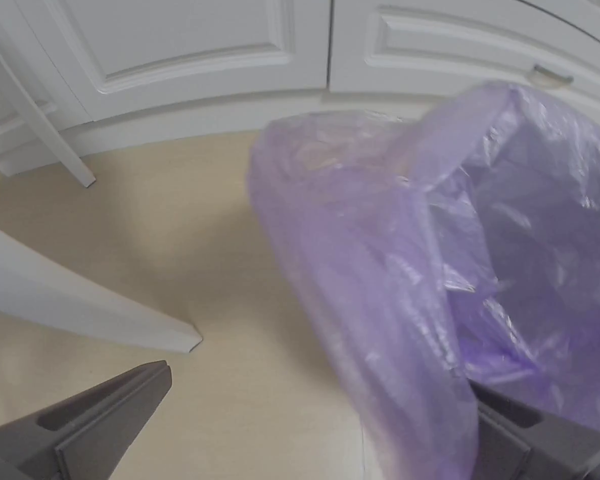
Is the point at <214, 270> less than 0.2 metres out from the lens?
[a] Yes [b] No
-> [b] No
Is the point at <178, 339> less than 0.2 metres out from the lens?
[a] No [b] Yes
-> [a] No
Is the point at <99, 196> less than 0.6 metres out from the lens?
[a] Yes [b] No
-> [a] Yes
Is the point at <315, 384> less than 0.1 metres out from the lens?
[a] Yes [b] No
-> [b] No
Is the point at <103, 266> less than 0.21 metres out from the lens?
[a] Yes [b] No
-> [b] No
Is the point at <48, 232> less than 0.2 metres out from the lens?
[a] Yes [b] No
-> [b] No
